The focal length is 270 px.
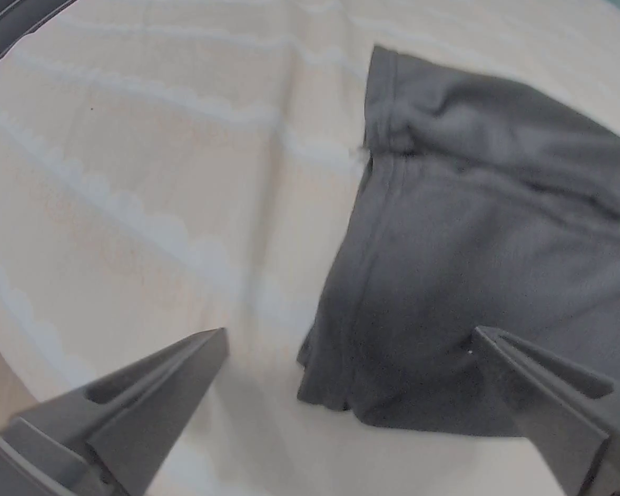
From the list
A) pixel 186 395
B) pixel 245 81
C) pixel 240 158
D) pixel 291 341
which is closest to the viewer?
pixel 186 395

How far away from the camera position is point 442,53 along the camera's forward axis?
17.0 cm

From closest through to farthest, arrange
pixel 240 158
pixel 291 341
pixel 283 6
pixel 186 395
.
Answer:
pixel 186 395 < pixel 291 341 < pixel 240 158 < pixel 283 6

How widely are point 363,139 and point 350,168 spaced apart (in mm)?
22

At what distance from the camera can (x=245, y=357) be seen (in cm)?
10.5

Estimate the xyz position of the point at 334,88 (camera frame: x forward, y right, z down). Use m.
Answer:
(0.154, 0.013, -0.100)

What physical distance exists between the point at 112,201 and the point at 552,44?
1.484ft

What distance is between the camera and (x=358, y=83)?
0.512ft

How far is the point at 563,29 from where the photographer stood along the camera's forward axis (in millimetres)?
207

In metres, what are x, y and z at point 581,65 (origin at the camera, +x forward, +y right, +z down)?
(0.177, 0.318, -0.203)

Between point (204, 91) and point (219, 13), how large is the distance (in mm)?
131

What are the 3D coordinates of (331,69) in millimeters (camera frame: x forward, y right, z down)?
(160, 12, -120)

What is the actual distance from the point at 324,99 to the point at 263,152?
2.11 inches

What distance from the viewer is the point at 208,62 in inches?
6.63

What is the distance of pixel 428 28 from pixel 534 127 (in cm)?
14.2

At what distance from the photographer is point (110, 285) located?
11.4 cm

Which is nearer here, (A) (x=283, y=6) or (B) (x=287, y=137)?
(B) (x=287, y=137)

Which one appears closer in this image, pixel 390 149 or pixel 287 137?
pixel 390 149

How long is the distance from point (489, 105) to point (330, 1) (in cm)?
19.1

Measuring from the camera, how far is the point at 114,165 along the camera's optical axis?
0.14m

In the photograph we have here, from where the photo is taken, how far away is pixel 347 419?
9.6 cm

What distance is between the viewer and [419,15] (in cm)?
19.4

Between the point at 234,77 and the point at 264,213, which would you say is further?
the point at 234,77
